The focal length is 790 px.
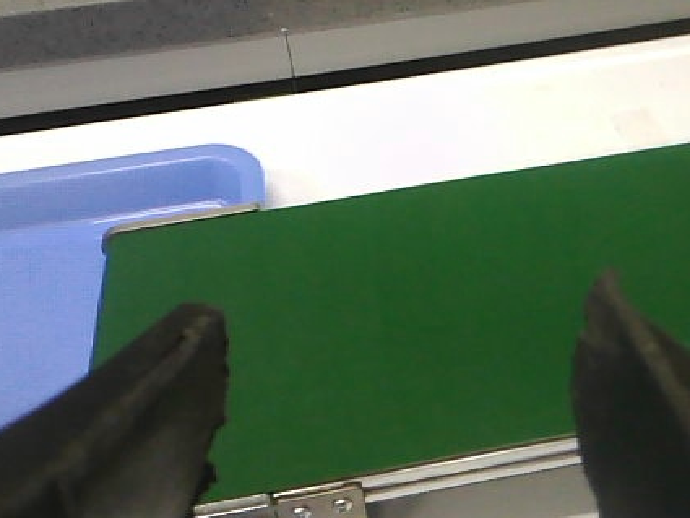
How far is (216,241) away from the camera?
1.317ft

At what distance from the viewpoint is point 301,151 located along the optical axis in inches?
21.22

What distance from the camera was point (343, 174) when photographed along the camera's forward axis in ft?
1.705

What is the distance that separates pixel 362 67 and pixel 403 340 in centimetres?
28.0

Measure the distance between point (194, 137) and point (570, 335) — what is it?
1.053 feet

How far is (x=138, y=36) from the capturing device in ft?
1.749

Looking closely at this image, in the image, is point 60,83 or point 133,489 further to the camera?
point 60,83

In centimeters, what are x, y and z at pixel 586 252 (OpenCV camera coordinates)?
(11.4, -0.3, 37.0)

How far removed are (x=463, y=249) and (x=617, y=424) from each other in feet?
0.928

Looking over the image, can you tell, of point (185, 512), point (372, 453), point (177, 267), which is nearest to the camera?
point (185, 512)

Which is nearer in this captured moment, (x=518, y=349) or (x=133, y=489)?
(x=133, y=489)

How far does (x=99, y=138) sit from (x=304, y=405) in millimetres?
315

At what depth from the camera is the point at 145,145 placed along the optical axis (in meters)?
0.561

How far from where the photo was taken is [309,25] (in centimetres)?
53.8

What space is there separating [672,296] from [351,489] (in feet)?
0.533

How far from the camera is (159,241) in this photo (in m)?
0.404

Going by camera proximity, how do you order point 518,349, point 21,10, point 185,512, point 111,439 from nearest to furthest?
point 111,439 → point 185,512 → point 518,349 → point 21,10

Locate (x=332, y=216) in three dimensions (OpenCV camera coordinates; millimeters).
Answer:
(-7, -21, 404)

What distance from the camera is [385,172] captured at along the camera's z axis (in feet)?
1.693

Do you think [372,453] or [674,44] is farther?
[674,44]

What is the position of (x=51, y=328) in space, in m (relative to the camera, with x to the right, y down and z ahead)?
(-0.161, 0.037, 0.462)

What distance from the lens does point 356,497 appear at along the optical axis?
0.317 m

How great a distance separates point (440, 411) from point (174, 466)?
23.9cm
